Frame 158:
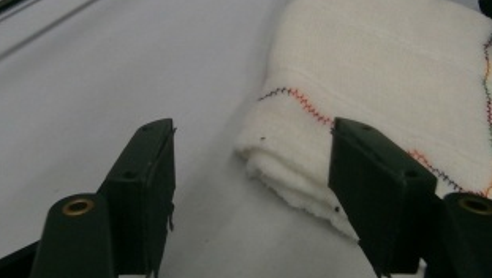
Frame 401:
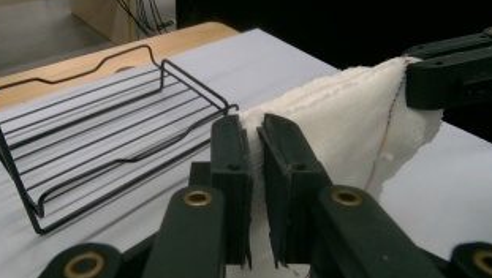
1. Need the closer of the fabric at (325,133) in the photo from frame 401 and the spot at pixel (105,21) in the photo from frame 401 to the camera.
The fabric at (325,133) in the photo from frame 401.
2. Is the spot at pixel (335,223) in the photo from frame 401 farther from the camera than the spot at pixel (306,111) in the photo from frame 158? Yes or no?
No.
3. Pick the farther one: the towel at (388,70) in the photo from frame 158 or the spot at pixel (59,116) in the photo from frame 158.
The towel at (388,70) in the photo from frame 158.
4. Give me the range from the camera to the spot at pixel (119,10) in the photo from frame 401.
About 1.526 m.
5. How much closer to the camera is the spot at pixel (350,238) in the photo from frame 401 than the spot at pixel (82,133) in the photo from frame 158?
0.078 m.
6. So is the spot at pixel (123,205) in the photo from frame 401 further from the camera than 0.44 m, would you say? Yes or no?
No.
